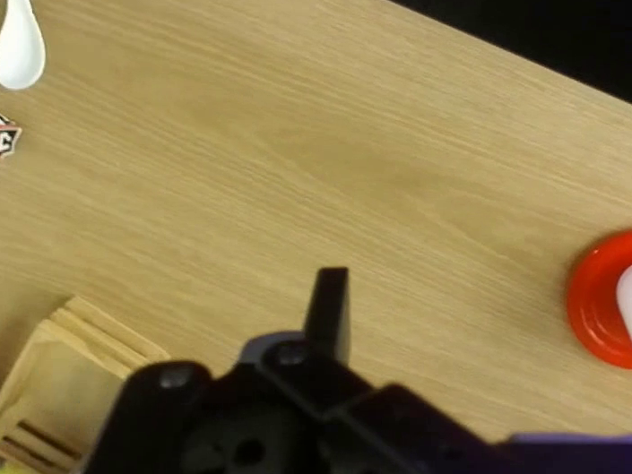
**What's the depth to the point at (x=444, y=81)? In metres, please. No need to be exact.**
0.53 metres from the camera.

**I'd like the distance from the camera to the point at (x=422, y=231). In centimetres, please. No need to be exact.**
Approximately 58 centimetres.

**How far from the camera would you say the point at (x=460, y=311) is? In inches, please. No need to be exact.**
Roughly 24 inches from the viewpoint.

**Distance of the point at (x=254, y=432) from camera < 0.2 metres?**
Yep.

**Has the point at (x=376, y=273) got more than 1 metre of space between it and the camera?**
Nope.

